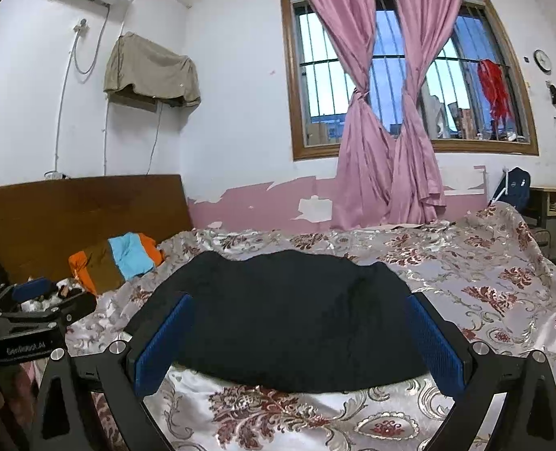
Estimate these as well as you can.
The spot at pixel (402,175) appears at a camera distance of 127.9 cm.
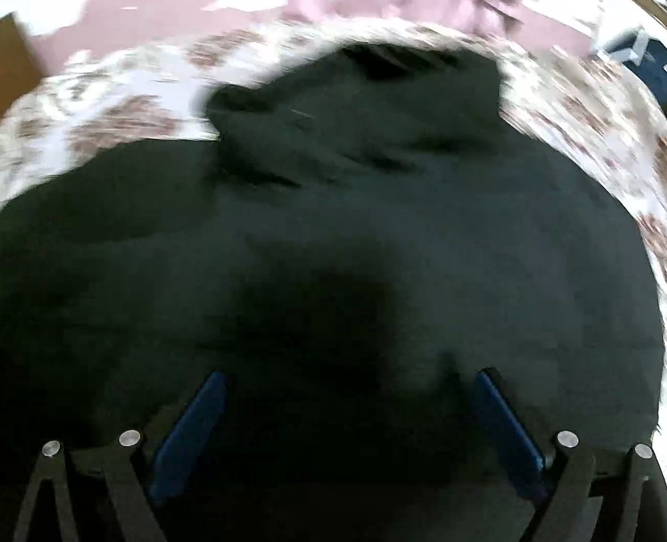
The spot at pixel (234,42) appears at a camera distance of 57.9 cm.
